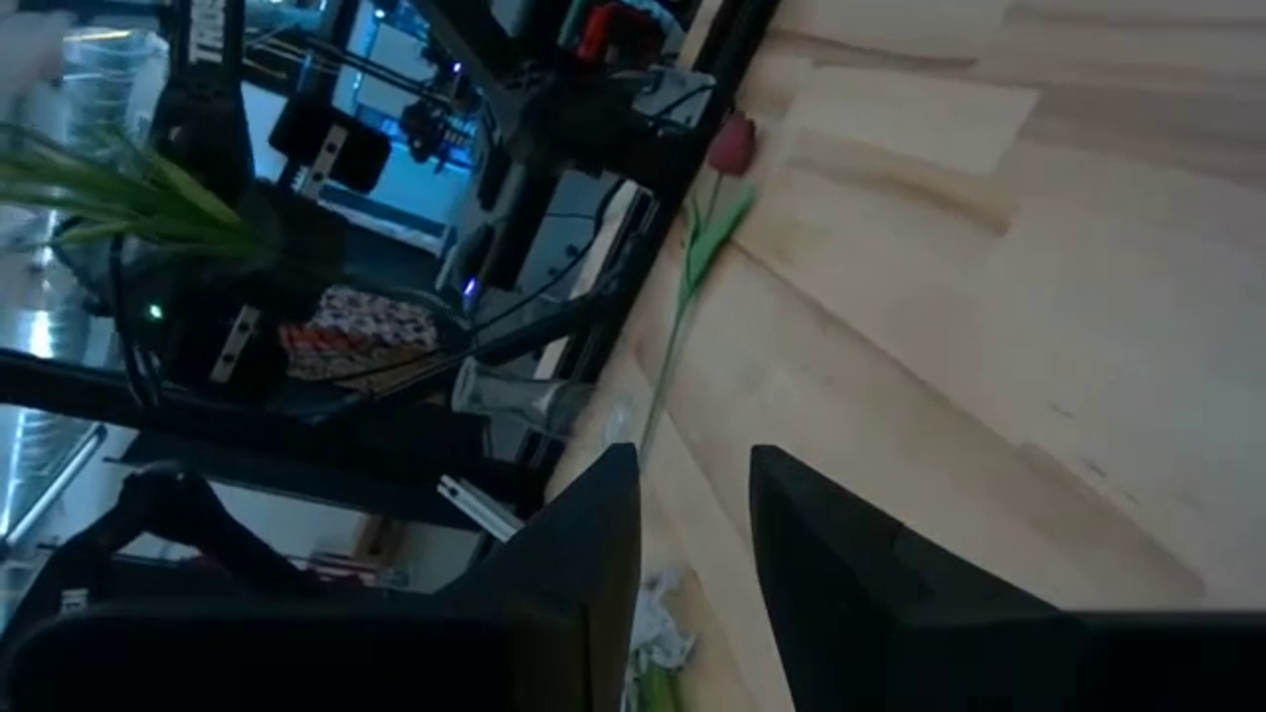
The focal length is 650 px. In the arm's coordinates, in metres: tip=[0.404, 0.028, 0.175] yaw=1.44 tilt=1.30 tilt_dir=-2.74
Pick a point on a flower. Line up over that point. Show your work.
Flower: at (734, 145)
Where the gripper would land: (1254, 608)
Gap right in the image: about -0.153 m
Gap up in the image: about 0.377 m
Image right, in the arm's axes = (cos(yaw), sin(yaw)) = (cos(1.44), sin(1.44)) = (0.130, 0.991)
Image up, in the arm's axes = (-sin(yaw), cos(yaw)) = (-0.991, 0.130)
Move = gap right * image right + gap up * image up = -0.153 * (0.130, 0.991) + 0.377 * (-0.991, 0.130) = (-0.393, -0.103) m
Goal = tip + move = (0.404, 0.028) + (-0.393, -0.103) = (0.011, -0.075) m
Distance to move = sqrt((-0.393)^2 + (-0.103)^2) = 0.406 m
Lined up before moving (within 0.02 m)? 0.406 >= 0.02, so no
